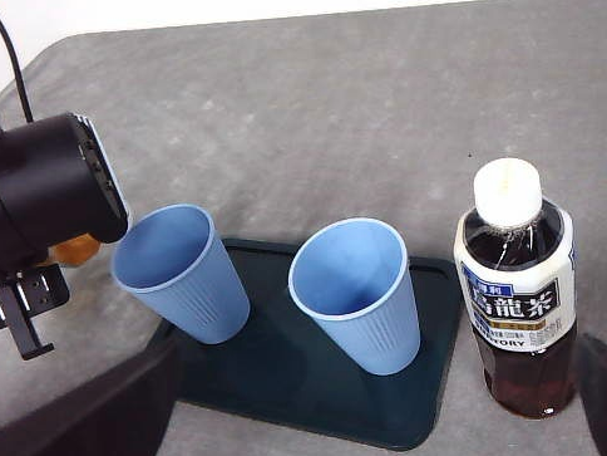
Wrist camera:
Does the TCP fall short of the blue cup seen at x=171, y=260 after 210 millimeters along its heading?
Yes.
Fingertips: closer than 340 millimeters to the white cap seen at x=508, y=194?
Yes.
As viewed from the wrist camera, by how much is the dark tray seen at x=282, y=373 above or below the gripper's line?
207 millimeters down.
Is the blue cup seen at x=171, y=260 on the gripper's right or left side?
Left.
how far forward must the claw go to be level with the dark tray seen at x=282, y=373
Approx. 272 millimeters.
What forward distance along the tool axis separates the fingertips from the bottle seen at x=513, y=244?
Approx. 144 millimeters.
